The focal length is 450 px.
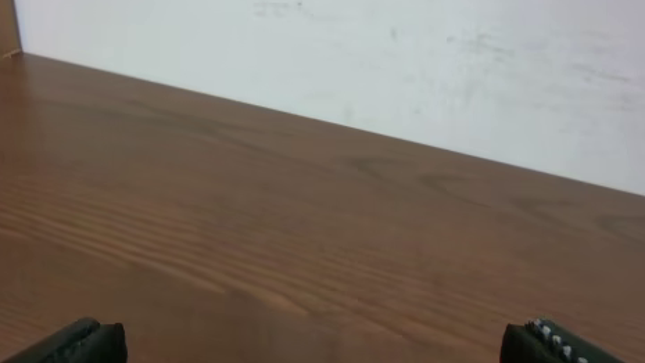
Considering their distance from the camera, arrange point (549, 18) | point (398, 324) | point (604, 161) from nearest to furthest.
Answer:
point (398, 324) < point (549, 18) < point (604, 161)

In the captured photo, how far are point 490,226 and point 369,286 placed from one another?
7.02 inches

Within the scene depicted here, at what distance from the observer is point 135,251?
0.350m

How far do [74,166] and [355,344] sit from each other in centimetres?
31.9

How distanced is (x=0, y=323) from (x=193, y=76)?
1.404 ft

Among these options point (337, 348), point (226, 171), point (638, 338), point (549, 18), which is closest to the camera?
point (337, 348)

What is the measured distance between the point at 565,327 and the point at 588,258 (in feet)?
0.399

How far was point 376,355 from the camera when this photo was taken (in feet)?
1.001

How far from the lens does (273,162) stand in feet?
1.662

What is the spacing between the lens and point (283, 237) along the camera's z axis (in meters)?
0.397

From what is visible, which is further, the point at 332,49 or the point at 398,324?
the point at 332,49

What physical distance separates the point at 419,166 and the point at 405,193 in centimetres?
7.5

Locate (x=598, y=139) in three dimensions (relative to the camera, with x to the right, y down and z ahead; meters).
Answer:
(0.352, -0.054, 0.576)

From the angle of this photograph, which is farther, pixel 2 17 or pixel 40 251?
pixel 2 17

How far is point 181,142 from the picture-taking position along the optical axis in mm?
511

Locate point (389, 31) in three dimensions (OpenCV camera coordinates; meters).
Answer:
(0.082, -0.186, 0.560)

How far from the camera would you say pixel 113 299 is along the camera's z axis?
307mm

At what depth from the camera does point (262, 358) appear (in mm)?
287

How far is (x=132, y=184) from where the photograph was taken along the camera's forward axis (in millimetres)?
424

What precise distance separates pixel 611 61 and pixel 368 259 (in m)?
0.393

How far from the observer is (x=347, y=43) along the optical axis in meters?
0.575

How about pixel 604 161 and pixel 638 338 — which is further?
pixel 604 161

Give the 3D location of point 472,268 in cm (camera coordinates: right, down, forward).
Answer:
(13.5, 7.8, 40.6)
